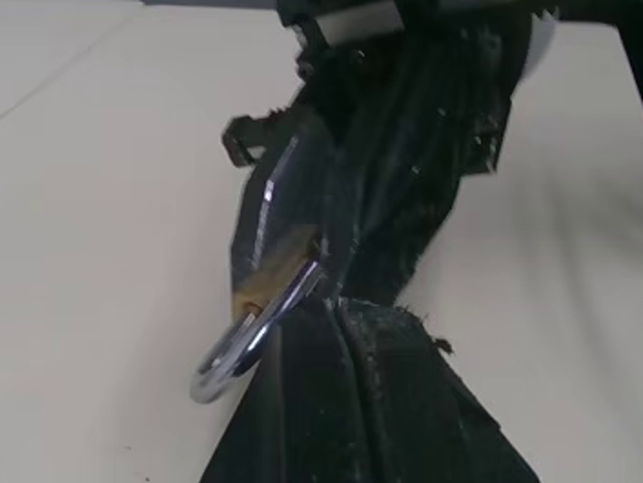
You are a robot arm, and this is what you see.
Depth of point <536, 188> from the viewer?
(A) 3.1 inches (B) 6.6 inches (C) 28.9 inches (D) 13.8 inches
(D) 13.8 inches
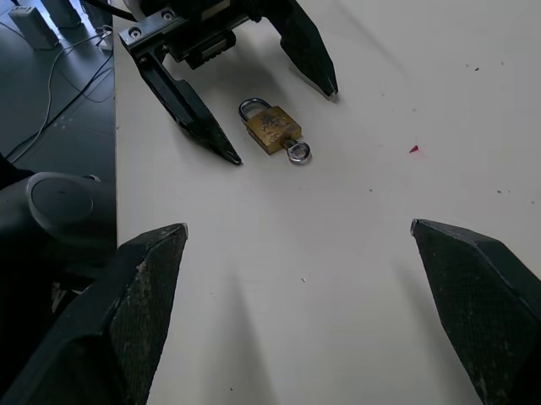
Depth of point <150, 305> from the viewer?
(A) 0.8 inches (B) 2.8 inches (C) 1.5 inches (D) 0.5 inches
(B) 2.8 inches
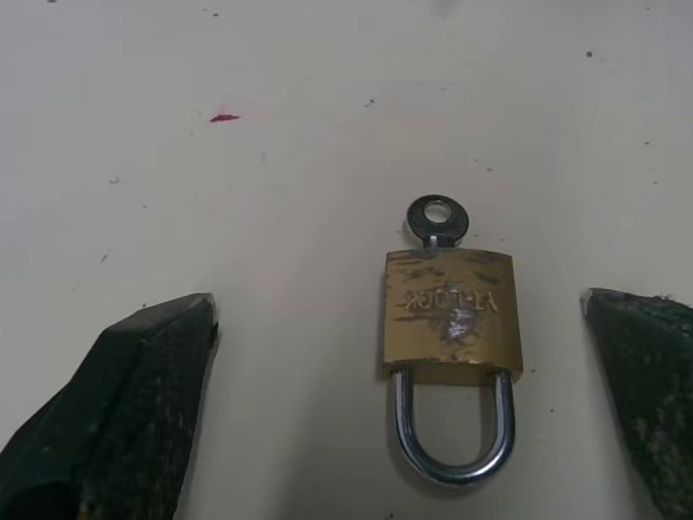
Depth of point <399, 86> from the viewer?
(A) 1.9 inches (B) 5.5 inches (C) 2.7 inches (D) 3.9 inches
(B) 5.5 inches
